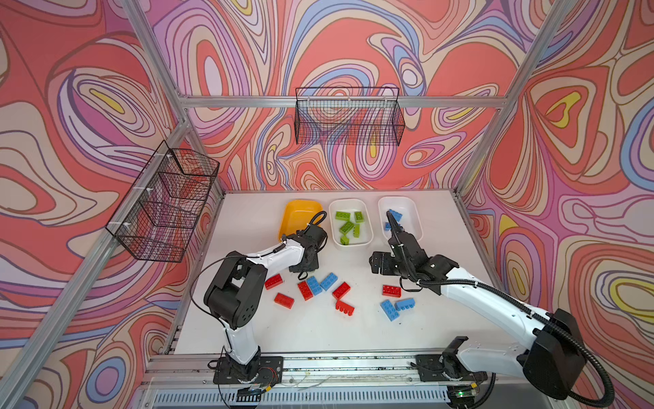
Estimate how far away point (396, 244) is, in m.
0.637
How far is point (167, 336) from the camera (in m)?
0.853
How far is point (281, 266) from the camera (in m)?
0.607
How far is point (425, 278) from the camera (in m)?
0.573
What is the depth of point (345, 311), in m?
0.848
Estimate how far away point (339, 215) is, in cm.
112.2
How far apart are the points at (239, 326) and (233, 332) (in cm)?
5.5
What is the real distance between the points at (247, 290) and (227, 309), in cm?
5.2
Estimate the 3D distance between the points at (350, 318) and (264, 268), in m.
0.469
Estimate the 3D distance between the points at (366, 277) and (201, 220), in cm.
75.5
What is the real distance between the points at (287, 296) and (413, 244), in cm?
49.4
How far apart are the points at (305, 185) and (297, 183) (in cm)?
4.2
